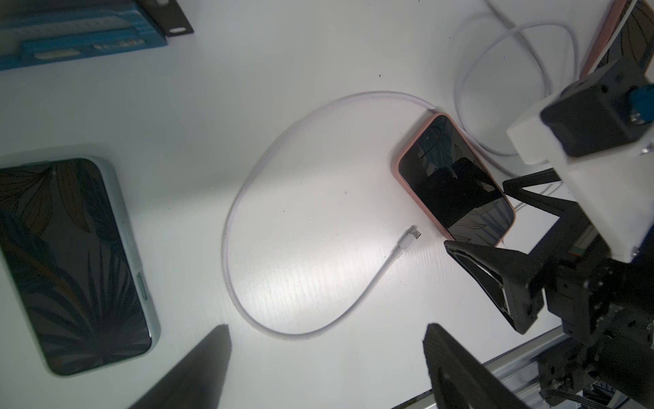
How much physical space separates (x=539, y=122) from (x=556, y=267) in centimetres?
9.0

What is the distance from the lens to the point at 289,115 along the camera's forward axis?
19.3cm

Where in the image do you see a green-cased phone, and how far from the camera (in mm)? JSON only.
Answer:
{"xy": [81, 262], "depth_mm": 165}

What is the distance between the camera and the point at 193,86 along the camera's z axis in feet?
0.575

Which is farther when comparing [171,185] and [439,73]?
[439,73]

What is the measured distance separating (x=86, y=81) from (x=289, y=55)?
0.145 metres

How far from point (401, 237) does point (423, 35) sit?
18.0 cm

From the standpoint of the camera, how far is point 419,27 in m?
0.210

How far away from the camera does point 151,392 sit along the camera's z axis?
2.42 inches

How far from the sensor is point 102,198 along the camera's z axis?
163 mm

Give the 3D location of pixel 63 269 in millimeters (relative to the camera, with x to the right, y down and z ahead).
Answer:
(-187, 45, 163)

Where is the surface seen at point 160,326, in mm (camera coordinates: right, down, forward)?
(-137, 96, 189)

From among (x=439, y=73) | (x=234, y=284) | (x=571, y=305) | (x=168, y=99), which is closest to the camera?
(x=571, y=305)

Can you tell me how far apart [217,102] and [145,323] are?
17.1cm

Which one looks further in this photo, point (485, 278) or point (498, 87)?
point (498, 87)

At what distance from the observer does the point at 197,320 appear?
195 millimetres

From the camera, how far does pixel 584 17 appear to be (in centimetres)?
25.0

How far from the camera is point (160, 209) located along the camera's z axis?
0.590ft
